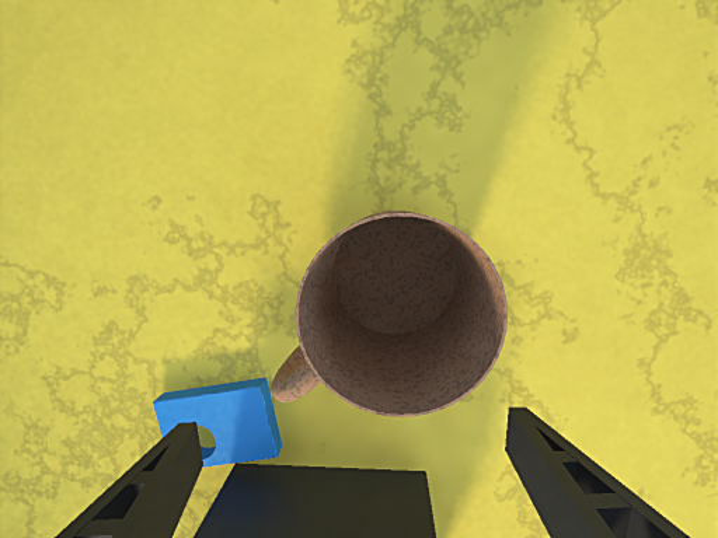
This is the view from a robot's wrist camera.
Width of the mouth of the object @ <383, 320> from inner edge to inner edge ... 7.0cm
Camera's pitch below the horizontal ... 80 deg
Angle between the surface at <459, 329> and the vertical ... 1 deg
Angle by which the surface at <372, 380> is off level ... 90 deg
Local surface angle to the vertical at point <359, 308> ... 90 deg
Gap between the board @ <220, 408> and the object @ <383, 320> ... 3.8cm
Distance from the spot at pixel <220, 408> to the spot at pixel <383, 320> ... 10.8cm
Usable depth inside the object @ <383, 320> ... 8.3cm
